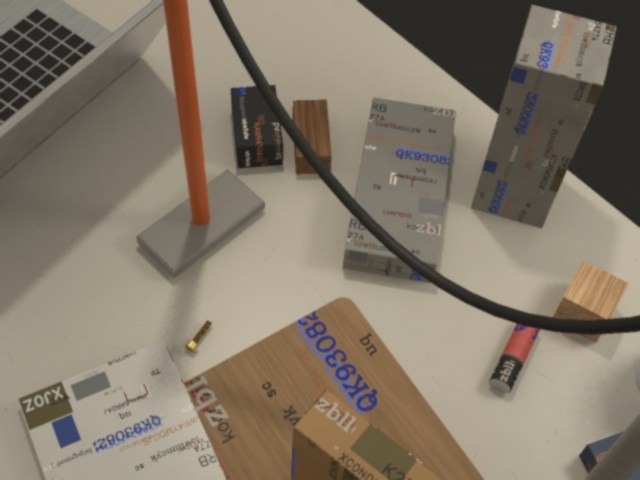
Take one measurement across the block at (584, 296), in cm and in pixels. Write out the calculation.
Physical size: about 4.3 cm
Edge pixels: (568, 288), (614, 311)
Apparent size = sqrt((614 - 568)^2 + (311 - 288)^2) = 51 px
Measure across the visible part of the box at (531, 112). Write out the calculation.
Physical size: about 7.2 cm
Edge pixels: (502, 104), (584, 129)
Apparent size = sqrt((584 - 502)^2 + (129 - 104)^2) = 86 px
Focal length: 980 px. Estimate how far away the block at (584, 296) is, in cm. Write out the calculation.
Depth = focal length * physical size / apparent size = 980 * 4.3 / 51 = 82.6 cm
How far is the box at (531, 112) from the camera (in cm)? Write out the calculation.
Depth = focal length * physical size / apparent size = 980 * 7.2 / 86 = 82.0 cm
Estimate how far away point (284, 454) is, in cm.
82.2
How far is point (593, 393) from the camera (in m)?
0.865
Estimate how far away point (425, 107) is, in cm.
98.4
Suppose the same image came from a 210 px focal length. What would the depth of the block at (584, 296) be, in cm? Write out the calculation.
Depth = focal length * physical size / apparent size = 210 * 4.3 / 51 = 17.7 cm
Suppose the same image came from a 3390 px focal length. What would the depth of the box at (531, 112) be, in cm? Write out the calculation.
Depth = focal length * physical size / apparent size = 3390 * 7.2 / 86 = 283.8 cm
